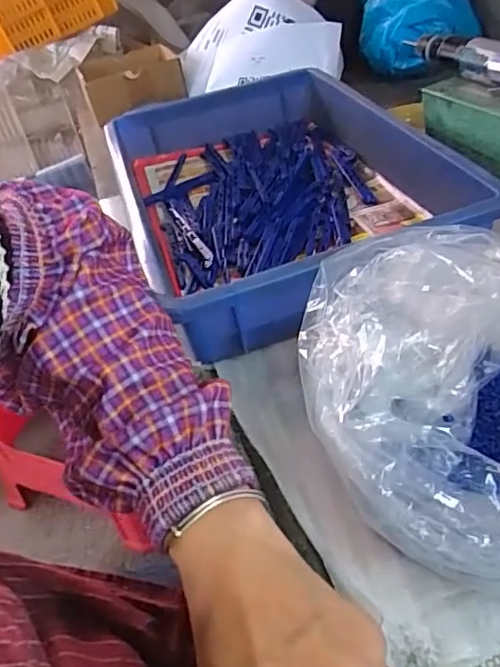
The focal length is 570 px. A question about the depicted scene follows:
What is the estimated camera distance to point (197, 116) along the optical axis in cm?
72.8

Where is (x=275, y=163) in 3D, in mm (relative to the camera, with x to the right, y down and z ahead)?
(30, -205, 668)

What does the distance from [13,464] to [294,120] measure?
765 millimetres

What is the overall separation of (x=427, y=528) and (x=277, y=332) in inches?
7.98

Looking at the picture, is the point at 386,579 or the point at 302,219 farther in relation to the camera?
the point at 302,219

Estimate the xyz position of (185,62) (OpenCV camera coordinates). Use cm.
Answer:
(-10.8, -45.3, 91.9)

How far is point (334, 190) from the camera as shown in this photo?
609 mm

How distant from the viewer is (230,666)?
23.8 centimetres

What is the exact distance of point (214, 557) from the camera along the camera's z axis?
0.889 feet

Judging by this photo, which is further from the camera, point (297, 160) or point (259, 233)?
point (297, 160)

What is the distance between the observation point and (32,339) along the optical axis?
317 mm

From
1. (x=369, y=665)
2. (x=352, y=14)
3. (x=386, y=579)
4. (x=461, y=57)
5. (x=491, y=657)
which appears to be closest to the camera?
(x=369, y=665)

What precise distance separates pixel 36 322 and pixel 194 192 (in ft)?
1.248

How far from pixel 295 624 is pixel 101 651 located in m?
0.220

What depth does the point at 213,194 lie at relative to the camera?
0.649 metres

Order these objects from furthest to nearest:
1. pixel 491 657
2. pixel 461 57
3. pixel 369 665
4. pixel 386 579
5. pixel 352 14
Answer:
pixel 352 14 > pixel 461 57 > pixel 386 579 > pixel 491 657 > pixel 369 665

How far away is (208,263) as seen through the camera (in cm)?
53.7

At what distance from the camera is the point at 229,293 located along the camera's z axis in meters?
0.397

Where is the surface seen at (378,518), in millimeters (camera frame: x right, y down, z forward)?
(71, 101, 323)

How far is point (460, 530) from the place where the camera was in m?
0.283

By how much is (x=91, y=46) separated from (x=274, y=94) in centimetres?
72.7

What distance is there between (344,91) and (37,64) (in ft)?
2.632

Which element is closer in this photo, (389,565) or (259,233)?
(389,565)
